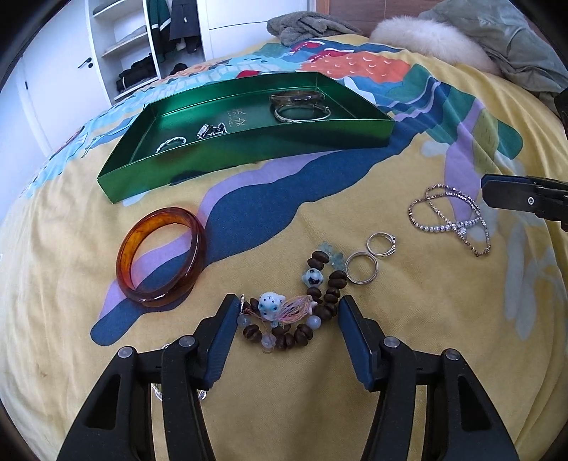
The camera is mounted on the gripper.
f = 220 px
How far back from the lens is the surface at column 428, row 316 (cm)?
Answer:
11
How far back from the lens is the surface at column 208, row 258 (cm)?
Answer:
13
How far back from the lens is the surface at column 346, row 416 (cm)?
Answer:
8
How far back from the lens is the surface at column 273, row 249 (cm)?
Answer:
13
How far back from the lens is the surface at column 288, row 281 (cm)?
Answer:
12
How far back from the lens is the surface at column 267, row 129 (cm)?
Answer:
16
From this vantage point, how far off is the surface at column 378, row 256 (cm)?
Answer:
13
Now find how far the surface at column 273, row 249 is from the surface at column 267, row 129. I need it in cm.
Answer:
10
